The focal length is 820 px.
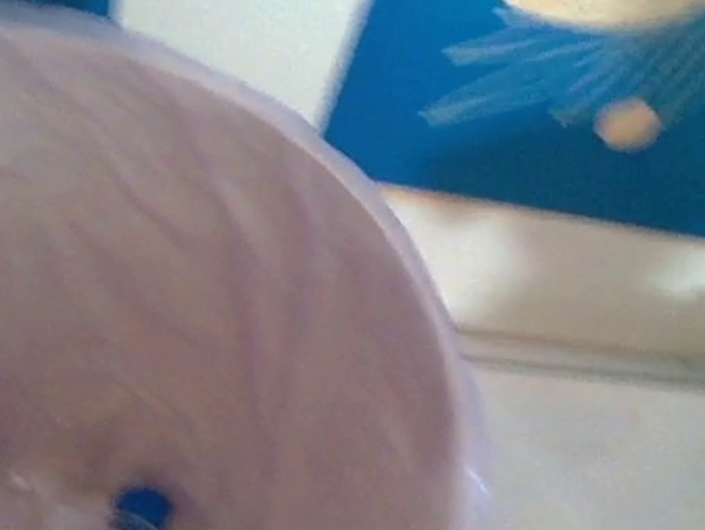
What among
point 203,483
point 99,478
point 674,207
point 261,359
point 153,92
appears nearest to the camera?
point 153,92

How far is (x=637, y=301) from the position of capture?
66.1cm

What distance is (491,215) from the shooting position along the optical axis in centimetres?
57.0

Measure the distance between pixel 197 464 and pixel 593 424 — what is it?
0.34 m

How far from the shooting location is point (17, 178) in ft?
1.03

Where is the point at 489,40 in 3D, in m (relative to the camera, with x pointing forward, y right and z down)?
(0.456, 0.077, -0.125)

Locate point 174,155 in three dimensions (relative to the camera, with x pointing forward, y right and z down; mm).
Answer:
(302, -65, -40)

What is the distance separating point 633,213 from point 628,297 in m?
0.10

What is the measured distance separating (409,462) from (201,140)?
0.438ft

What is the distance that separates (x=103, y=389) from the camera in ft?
1.33

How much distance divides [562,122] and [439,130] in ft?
0.26

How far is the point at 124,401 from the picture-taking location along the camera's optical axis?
41.0 centimetres

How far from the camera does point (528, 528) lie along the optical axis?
558 millimetres

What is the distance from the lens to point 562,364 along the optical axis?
67.6cm

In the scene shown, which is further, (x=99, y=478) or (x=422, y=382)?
(x=99, y=478)

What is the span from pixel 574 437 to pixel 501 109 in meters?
0.27

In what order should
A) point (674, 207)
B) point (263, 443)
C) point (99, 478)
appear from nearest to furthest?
point (263, 443), point (99, 478), point (674, 207)

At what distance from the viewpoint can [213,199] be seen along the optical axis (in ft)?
1.01

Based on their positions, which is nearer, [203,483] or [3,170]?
[3,170]

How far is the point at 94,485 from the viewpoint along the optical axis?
17.97 inches

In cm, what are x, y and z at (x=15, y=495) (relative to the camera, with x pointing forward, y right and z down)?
(44.9, -18.3, 12.5)

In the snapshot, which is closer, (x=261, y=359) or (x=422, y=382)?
(x=422, y=382)

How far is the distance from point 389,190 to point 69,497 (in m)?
0.27
